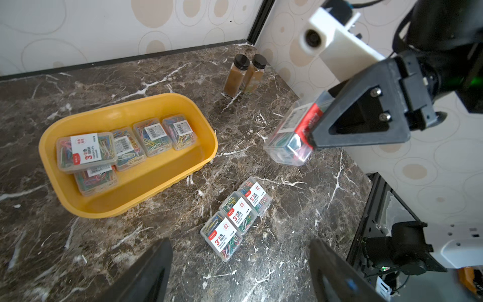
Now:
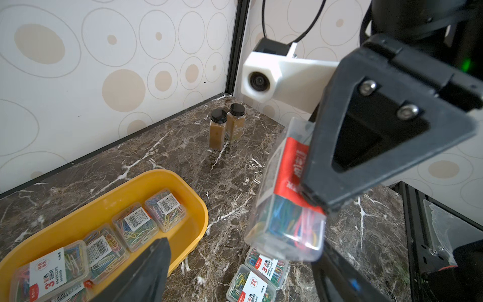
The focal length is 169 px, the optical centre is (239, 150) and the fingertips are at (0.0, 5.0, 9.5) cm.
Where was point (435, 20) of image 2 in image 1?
[457, 38]
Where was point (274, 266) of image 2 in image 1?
[259, 199]
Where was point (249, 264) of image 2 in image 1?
[241, 192]
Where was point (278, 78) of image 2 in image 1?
[329, 42]
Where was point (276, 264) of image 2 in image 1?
[261, 198]
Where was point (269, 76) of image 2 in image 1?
[323, 38]
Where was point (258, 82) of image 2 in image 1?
[312, 38]
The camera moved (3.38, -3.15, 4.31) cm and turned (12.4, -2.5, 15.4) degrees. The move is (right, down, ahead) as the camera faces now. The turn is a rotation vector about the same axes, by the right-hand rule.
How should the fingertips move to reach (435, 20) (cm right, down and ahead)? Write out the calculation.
In image 1: (457, 38)
Lens distortion: small, but non-square pixels can throw off triangulation
Depth ≈ 9.9 cm
Right of the camera ≈ 11.5 cm
Down from the camera ≈ -7.2 cm
Offset = (right, down, depth) - fingertips = (11.5, -7.2, 9.9) - (0.0, 5.0, 9.5) = (11.5, -12.2, 0.4) cm
Is that point where the fingertips would close? no
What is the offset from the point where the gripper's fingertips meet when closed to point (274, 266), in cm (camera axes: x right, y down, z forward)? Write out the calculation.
In image 1: (259, 199)
Lens distortion: small, but non-square pixels can throw off triangulation
Depth ≈ 29.8 cm
Right of the camera ≈ 6.2 cm
Down from the camera ≈ 19.1 cm
Offset = (right, down, depth) - fingertips = (6.2, 19.1, 29.8) - (0.0, 5.0, 9.5) = (6.2, 14.1, 20.3) cm
Is that point where the fingertips would close? no
